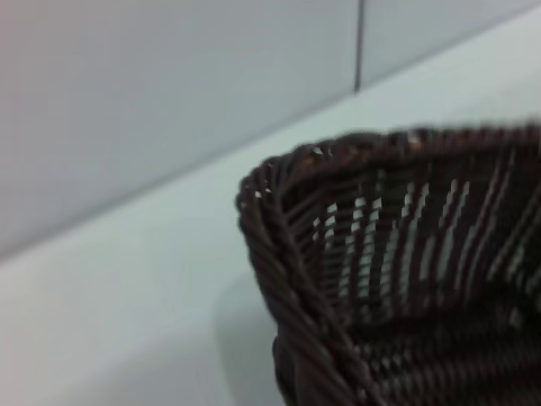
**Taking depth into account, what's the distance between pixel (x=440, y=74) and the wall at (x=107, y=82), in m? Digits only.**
0.280

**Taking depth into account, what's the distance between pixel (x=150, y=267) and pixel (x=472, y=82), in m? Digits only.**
0.297

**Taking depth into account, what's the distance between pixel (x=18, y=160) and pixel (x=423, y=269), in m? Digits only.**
0.269

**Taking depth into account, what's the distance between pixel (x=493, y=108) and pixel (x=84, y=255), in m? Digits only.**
0.325

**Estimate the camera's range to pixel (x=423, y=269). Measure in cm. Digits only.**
44.8

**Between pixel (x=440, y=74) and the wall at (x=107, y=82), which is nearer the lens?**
wall at (x=107, y=82)

